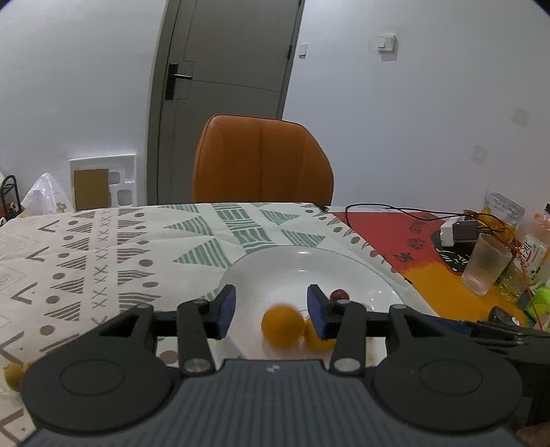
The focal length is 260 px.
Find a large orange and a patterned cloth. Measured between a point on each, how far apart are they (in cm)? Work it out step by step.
Large orange: pixel (283, 320), depth ~ 21.4 cm
Patterned cloth: pixel (73, 270), depth ~ 25.0 cm
Offset across the image ~ 26.5 cm
Depth offset = 25.0 - 21.4 = 3.6 cm
Straight-line distance = sqrt(offset across the image**2 + depth offset**2) = sqrt(26.5**2 + 3.6**2) = 26.7 cm
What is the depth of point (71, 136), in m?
1.124
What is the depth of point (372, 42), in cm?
87.8
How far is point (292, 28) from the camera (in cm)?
136.1
